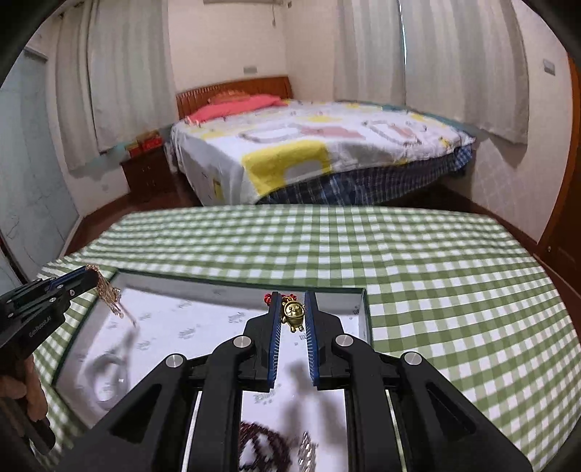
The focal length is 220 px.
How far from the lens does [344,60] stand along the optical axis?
1433 mm

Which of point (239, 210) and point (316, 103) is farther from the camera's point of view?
point (316, 103)

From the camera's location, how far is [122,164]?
1.507 meters

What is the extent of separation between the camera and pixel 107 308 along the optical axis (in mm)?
223

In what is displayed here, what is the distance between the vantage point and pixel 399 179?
74.0cm

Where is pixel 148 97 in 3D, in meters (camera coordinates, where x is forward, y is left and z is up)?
(1.512, 1.450, 1.454)

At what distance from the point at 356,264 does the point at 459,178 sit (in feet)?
4.921

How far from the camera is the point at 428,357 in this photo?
164 millimetres

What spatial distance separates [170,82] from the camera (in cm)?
154.5

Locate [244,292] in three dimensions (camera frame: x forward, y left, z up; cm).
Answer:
(22.5, 5.1, -5.2)

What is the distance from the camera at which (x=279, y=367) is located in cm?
17.7

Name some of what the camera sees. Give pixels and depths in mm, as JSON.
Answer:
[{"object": "tray", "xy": [365, 312], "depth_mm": 185}]

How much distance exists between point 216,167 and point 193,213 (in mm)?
191

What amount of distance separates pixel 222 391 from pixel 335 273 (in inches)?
9.23

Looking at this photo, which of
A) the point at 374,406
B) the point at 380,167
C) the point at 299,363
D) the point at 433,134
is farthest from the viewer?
the point at 433,134

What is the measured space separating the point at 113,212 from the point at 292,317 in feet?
8.452

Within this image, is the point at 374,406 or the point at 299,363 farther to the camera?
the point at 299,363

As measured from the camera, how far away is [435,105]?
1047 millimetres
